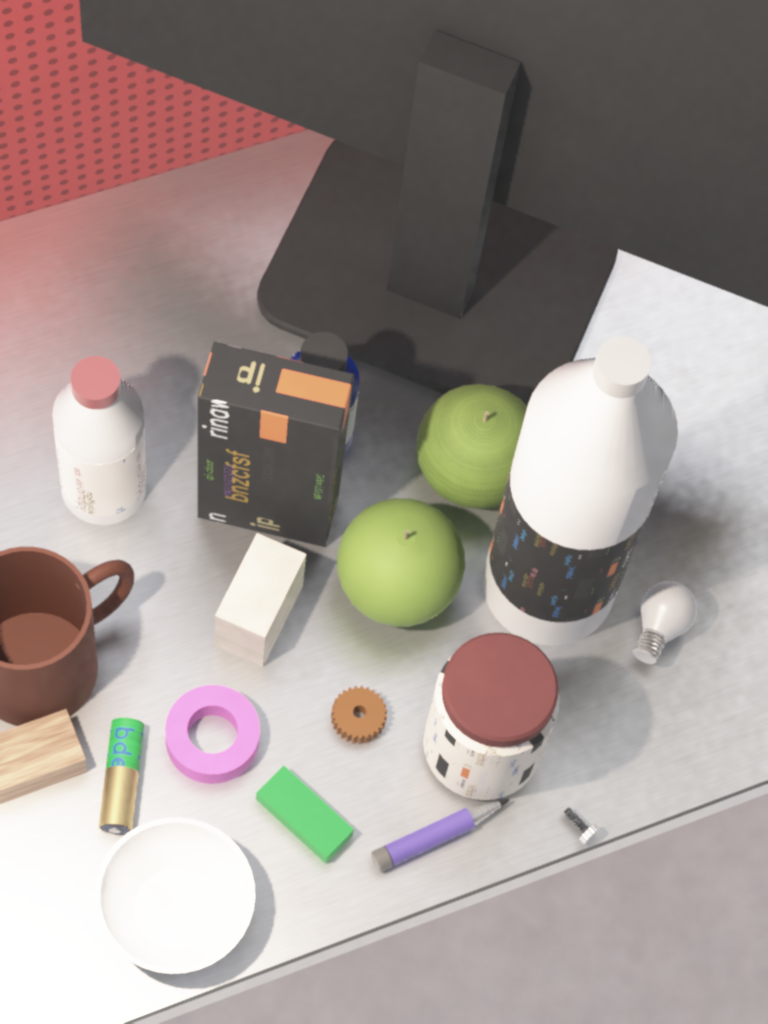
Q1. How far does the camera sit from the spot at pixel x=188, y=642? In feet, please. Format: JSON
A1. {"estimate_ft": 5.2}

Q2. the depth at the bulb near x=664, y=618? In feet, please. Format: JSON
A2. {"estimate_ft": 5.2}

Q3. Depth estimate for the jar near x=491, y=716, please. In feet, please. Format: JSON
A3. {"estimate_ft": 4.8}

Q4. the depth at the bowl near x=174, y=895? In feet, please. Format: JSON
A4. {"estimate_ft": 4.9}

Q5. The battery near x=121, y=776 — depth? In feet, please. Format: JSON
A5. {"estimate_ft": 5.0}

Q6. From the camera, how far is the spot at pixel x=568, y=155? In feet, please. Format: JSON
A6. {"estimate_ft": 4.9}

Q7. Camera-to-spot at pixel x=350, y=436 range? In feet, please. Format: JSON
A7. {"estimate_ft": 5.3}

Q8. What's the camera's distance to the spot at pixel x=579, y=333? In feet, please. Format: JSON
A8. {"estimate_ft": 5.5}

